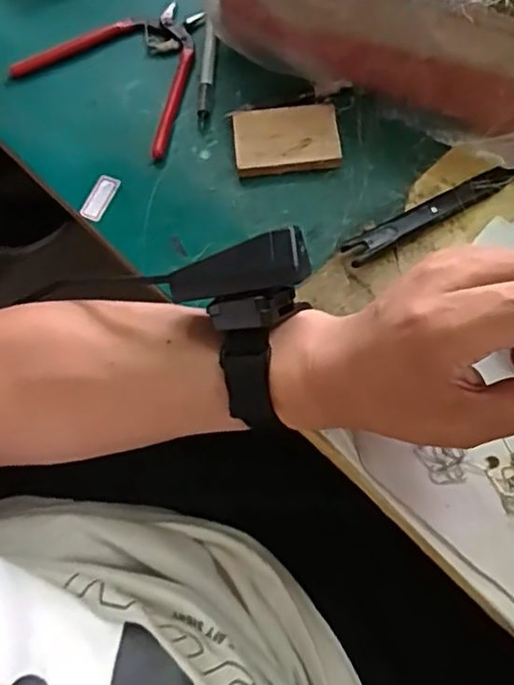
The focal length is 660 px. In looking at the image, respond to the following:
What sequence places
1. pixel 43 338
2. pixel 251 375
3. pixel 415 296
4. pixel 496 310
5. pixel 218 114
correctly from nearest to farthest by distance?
pixel 496 310
pixel 415 296
pixel 251 375
pixel 43 338
pixel 218 114

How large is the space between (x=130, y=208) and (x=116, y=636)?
25.9 cm

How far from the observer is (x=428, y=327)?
266 millimetres

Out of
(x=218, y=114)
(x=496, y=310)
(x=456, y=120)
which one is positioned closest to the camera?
(x=496, y=310)

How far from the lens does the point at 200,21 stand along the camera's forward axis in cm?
49.7

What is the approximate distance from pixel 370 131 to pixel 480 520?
0.265 m

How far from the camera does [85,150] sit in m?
0.463

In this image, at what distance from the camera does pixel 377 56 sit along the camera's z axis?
0.402 m

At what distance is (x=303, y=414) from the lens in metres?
0.342

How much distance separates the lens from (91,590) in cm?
40.5

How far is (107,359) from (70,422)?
4.5cm

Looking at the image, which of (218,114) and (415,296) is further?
(218,114)

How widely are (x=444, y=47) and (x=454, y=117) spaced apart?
0.185ft

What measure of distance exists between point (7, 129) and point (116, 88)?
0.270ft

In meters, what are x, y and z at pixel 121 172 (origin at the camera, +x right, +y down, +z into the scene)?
(-0.092, -0.119, 0.453)

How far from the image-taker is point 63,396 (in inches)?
14.78

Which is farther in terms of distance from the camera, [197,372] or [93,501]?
[93,501]

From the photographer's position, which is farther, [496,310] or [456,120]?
[456,120]

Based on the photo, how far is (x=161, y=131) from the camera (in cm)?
45.3

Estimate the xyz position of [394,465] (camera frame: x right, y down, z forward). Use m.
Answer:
(0.079, 0.068, 0.371)

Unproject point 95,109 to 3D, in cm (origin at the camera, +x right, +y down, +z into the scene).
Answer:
(-11.6, -17.1, 47.6)

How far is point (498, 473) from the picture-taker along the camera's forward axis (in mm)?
366

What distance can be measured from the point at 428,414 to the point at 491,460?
10.0cm
